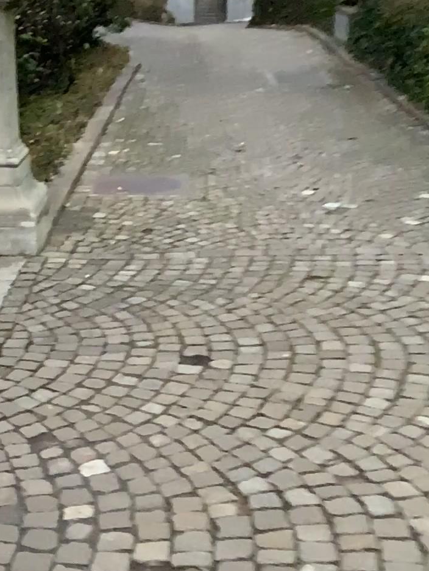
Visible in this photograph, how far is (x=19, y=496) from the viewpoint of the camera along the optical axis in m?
2.87

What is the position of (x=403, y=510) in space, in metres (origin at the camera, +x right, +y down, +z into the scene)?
(0.54, 0.65, 2.80)

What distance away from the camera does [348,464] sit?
10.1ft

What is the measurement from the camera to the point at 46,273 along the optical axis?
4867mm

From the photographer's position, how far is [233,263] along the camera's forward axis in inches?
197

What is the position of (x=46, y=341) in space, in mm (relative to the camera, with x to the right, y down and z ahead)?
(-711, 237, 4045)

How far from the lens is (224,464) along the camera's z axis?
121 inches

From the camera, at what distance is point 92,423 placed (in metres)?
3.35

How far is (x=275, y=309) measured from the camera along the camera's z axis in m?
4.43

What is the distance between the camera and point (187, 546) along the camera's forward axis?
2622 millimetres

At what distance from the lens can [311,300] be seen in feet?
14.9
